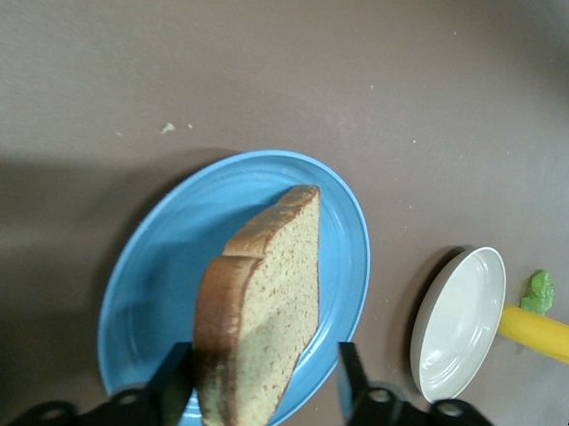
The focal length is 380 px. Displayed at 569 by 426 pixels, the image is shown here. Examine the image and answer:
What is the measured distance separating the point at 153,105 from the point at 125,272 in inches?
3.43

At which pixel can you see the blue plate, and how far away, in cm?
(160, 271), 20.4 cm

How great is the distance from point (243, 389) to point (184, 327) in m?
0.09

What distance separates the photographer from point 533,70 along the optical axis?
1.549 feet

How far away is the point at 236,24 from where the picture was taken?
0.22 metres

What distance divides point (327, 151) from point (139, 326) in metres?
0.17

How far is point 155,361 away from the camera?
8.34 inches

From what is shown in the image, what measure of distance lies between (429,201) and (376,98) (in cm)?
13.6

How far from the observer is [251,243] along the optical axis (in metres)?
0.16

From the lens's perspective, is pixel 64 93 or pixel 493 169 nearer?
pixel 64 93

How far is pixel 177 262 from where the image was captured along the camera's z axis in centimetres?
21.0

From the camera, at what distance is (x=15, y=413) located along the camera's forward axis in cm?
18.4

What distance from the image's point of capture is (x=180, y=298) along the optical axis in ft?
0.71

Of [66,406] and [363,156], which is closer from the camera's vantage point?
[66,406]

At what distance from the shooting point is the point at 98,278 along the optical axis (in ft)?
0.64

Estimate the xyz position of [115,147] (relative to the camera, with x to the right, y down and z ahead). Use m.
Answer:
(-0.085, -0.033, 0.189)

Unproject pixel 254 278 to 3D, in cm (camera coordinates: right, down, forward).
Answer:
(-1.2, 2.6, 14.7)

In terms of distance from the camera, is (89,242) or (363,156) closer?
(89,242)
